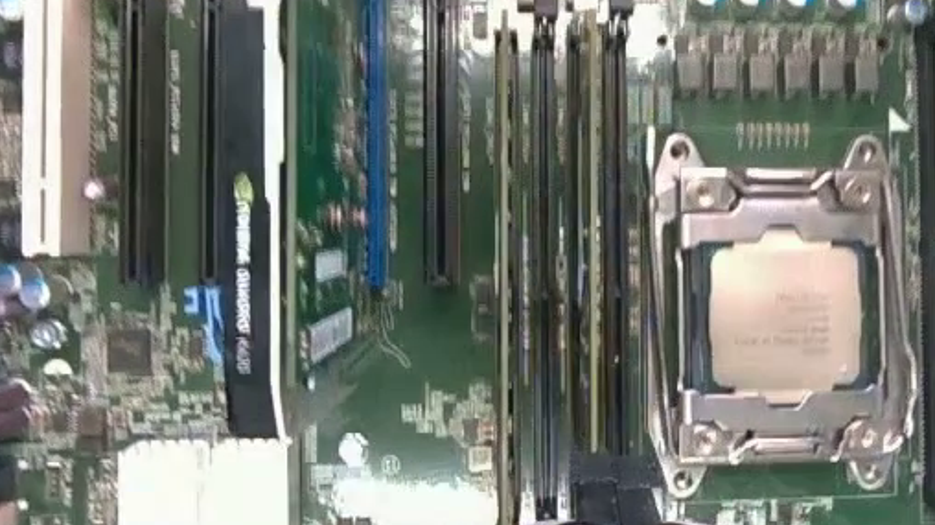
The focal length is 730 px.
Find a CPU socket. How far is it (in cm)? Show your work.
Pixel: (781, 354)
Edges: (781, 170), (781, 461)
Span in pixels = 461 - 170 = 291 px
True span ≈ 8.3 cm
Distance from the camera = focal length * true span / span in pixels = 730 * 8.3 / 291 = 20.8 cm
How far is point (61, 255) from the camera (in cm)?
18.7
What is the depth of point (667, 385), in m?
0.206
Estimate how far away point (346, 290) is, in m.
0.172
